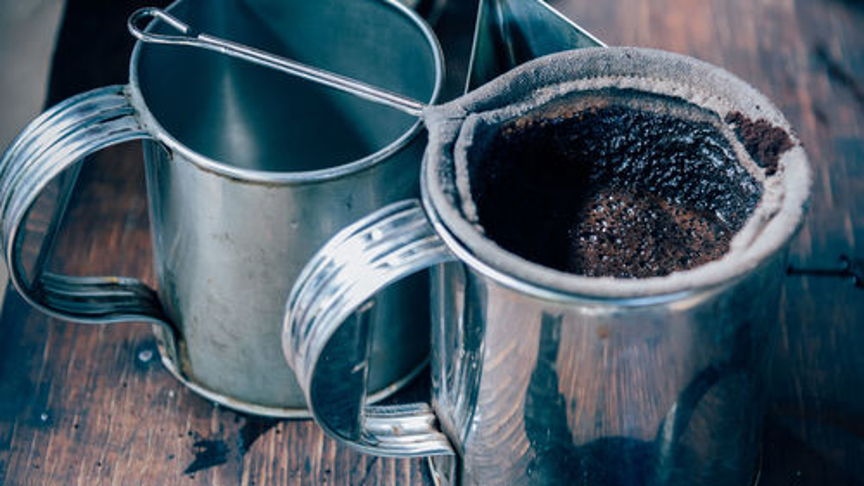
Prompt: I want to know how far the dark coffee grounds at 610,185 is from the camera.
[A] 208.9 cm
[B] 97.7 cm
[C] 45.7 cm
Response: C

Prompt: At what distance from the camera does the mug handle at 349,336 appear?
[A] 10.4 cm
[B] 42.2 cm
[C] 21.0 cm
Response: B

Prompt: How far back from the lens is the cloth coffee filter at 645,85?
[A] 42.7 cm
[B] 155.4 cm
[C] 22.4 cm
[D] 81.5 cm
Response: A

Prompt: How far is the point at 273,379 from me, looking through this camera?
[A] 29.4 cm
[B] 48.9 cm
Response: B

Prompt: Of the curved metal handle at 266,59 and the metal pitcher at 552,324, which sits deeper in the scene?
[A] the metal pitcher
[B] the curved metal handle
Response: B

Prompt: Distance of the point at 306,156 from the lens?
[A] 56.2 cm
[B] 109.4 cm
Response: A

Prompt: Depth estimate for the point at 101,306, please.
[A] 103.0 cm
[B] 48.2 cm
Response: B

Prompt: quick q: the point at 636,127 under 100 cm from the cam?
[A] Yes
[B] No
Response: A

